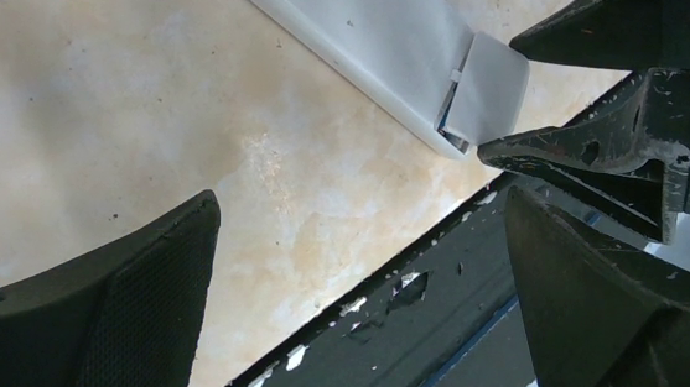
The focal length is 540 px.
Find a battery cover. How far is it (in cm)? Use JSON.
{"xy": [488, 88], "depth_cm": 23.9}
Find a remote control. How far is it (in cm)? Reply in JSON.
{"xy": [364, 40], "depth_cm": 20.8}
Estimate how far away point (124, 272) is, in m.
0.09
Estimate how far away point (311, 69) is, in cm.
21.2
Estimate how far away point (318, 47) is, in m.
0.20
